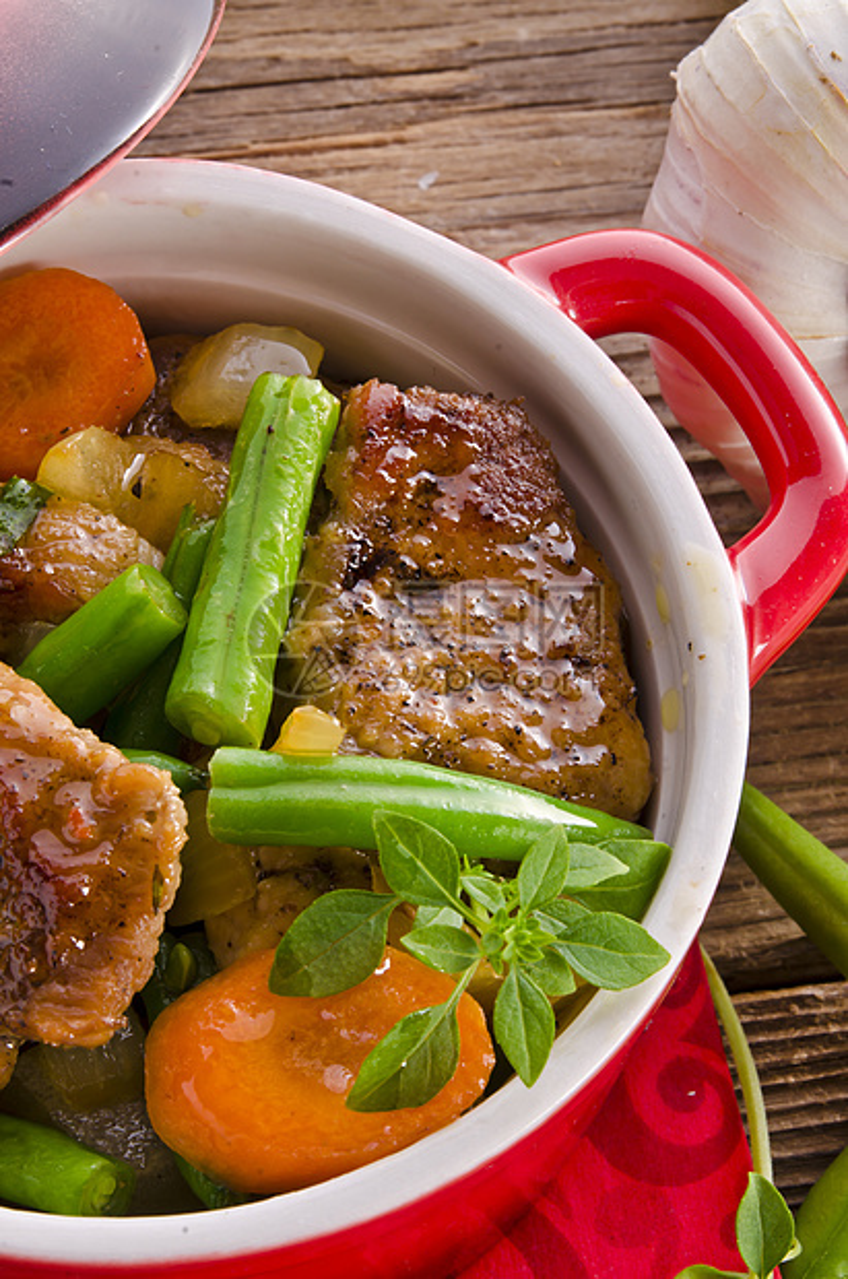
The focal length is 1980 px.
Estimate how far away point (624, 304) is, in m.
0.261
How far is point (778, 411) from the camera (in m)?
0.255
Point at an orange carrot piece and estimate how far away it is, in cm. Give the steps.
Location: (296, 1075)
Edges: (147, 1096), (490, 1042)
Size in the image = sqrt((490 - 147)^2 + (1096 - 1042)^2) = 347 px
Actual size ≈ 3.9 cm
Distance = focal length * actual size / size in the image = 1980 * 3.9 / 347 = 22.3 cm
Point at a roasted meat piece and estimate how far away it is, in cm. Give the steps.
Location: (467, 605)
Edges: (351, 395), (620, 815)
Size in the image = sqrt((620 - 351)^2 + (815 - 395)^2) = 499 px
Actual size ≈ 6.2 cm
Distance = focal length * actual size / size in the image = 1980 * 6.2 / 499 = 24.6 cm
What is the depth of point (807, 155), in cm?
29.8
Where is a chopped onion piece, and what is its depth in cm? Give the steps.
Location: (238, 370)
Edges: (172, 403), (312, 339)
Size in the image = sqrt((312 - 172)^2 + (403 - 339)^2) = 154 px
Actual size ≈ 2.1 cm
Distance = focal length * actual size / size in the image = 1980 * 2.1 / 154 = 27.0 cm
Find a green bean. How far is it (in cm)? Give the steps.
Location: (382, 784)
Edges: (209, 793), (646, 834)
Size in the image = sqrt((646 - 209)^2 + (834 - 793)^2) = 439 px
Actual size ≈ 5.0 cm
Distance = focal length * actual size / size in the image = 1980 * 5.0 / 439 = 22.6 cm
